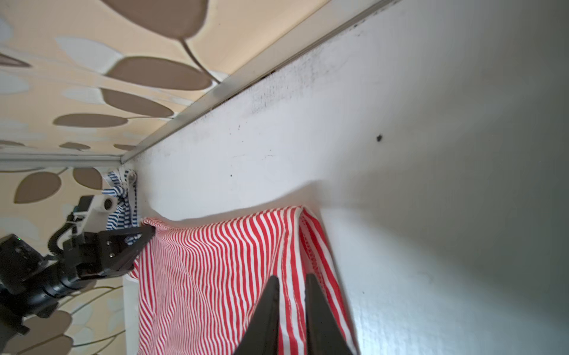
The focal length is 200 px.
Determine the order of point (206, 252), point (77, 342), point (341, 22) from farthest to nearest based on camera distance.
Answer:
point (77, 342) → point (206, 252) → point (341, 22)

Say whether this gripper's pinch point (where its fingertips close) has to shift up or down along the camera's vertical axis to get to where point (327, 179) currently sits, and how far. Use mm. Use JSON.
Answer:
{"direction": "up", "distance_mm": 47}

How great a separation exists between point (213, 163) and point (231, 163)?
0.119ft

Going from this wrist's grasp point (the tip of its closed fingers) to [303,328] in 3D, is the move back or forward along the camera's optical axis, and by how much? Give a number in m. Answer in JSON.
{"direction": "forward", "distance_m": 0.023}

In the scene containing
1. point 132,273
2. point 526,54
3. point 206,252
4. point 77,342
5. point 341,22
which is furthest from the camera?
point 77,342

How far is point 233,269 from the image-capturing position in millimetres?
193

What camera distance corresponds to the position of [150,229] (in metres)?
0.37

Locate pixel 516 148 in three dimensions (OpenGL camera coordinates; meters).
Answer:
(0.081, 0.008, -0.071)

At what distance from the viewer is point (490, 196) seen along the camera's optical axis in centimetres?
7.5

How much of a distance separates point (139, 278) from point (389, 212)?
488mm

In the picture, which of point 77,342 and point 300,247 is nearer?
point 300,247

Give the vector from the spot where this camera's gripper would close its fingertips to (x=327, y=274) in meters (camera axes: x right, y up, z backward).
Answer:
(0.023, -0.008, -0.026)

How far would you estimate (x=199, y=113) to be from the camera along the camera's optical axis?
0.27m

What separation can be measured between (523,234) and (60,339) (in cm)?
100.8

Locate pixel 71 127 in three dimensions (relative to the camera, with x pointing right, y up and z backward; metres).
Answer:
(-0.394, 0.076, -0.356)

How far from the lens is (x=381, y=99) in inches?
4.00

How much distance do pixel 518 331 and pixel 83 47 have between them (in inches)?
12.42

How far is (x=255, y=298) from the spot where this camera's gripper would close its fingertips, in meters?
0.10

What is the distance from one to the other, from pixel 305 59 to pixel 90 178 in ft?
2.76

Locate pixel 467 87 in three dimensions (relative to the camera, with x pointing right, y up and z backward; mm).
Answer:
(71, 32, -80)

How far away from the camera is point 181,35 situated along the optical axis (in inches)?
6.39

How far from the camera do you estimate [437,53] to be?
86 millimetres

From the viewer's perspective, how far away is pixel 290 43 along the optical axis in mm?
150

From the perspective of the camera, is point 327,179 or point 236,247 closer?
point 327,179

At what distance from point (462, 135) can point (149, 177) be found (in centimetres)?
46.0

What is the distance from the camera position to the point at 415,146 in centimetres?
9.2
